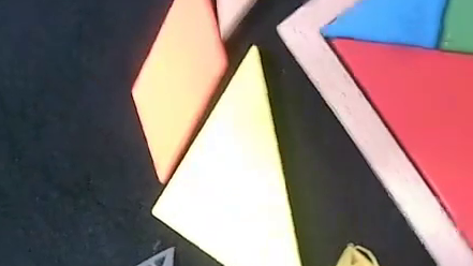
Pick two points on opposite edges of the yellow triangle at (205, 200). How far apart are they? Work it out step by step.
Actual span ≈ 5.0 cm
Edge pixels: (152, 211), (286, 184)
Apparent span = √((286 - 152)² + (211 - 184)²) = 137 px
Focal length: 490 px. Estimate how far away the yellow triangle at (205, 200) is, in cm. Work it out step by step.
Depth = focal length × actual span / apparent span = 490 × 5.0 / 137 = 17.9 cm
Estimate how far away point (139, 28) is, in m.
0.172
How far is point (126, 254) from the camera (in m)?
0.186
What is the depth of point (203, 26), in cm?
16.3
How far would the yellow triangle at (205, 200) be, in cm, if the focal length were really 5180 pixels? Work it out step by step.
Depth = focal length × actual span / apparent span = 5180 × 5.0 / 137 = 189.1 cm
